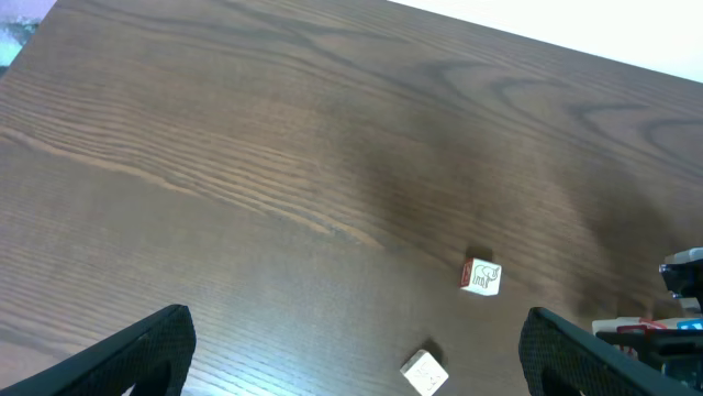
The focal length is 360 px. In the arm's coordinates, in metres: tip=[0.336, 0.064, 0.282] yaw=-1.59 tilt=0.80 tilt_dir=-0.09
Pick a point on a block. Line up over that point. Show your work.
Block: at (481, 273)
Going straight down, the gripper lands at: (332, 325)
Error right in the image ~ 0.150 m
Error up in the image ~ 0.052 m
Image right, in the arm's axes = (cos(yaw), sin(yaw)) = (cos(-1.59), sin(-1.59)) = (-0.019, -1.000)
Image up, in the arm's axes = (-sin(yaw), cos(yaw)) = (1.000, -0.019)
Move = error right * image right + error up * image up = 0.150 * (-0.019, -1.000) + 0.052 * (1.000, -0.019) = (0.049, -0.151) m
New position = tip + move = (0.336, 0.064) + (0.049, -0.151) = (0.385, -0.087) m
Length of the move = sqrt(0.049**2 + (-0.151)**2) = 0.159 m
Lined up before moving (within 0.02 m)? 0.159 >= 0.02, so no
